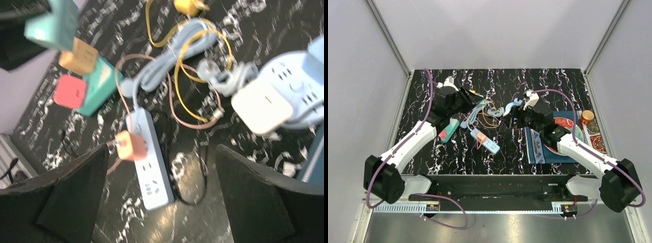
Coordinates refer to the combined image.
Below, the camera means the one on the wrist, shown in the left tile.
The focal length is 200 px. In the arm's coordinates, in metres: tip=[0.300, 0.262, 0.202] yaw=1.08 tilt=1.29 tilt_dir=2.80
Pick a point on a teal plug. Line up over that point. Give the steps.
Teal plug: at (50, 23)
Where the gripper would land: (218, 176)
Error right in the image: about -0.060 m
Error up in the image: about 0.091 m
Image right, in the arm's axes = (cos(yaw), sin(yaw)) = (cos(1.08), sin(1.08)) = (0.471, 0.882)
Image up, in the arm's axes = (-sin(yaw), cos(yaw)) = (-0.882, 0.471)
Move = error right * image right + error up * image up = -0.060 * (0.471, 0.882) + 0.091 * (-0.882, 0.471) = (-0.109, -0.010) m
Target = tip + move = (0.300, 0.262) + (-0.109, -0.010) = (0.191, 0.252) m
Distance to move = sqrt((-0.109)^2 + (-0.010)^2) = 0.109 m
Lined up to begin with (within 0.02 m)? 0.109 >= 0.02, so no
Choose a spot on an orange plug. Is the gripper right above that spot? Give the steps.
Orange plug: at (130, 145)
Where the gripper would land: (218, 176)
Error right in the image: about -0.111 m
Error up in the image: about 0.045 m
Image right, in the arm's axes = (cos(yaw), sin(yaw)) = (cos(1.08), sin(1.08)) = (0.471, 0.882)
Image up, in the arm's axes = (-sin(yaw), cos(yaw)) = (-0.882, 0.471)
Move = error right * image right + error up * image up = -0.111 * (0.471, 0.882) + 0.045 * (-0.882, 0.471) = (-0.092, -0.077) m
Target = tip + move = (0.300, 0.262) + (-0.092, -0.077) = (0.208, 0.185) m
Distance to move = sqrt((-0.092)^2 + (-0.077)^2) = 0.120 m
Lined up (within 0.02 m)? 0.120 >= 0.02, so no
